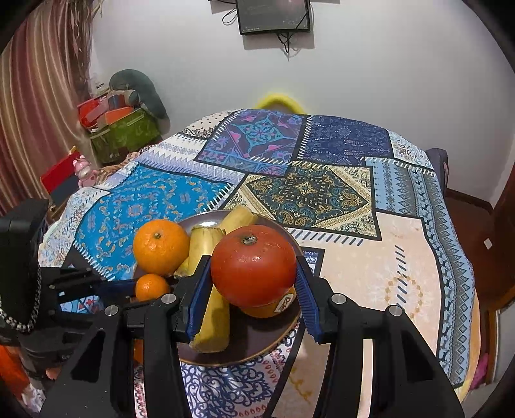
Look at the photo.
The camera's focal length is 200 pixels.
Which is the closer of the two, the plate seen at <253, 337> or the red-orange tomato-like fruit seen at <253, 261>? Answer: Pretty sure it's the red-orange tomato-like fruit.
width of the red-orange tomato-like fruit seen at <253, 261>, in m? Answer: Roughly 0.046 m.
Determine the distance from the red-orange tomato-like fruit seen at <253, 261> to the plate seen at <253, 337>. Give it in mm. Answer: It comes to 99 mm.
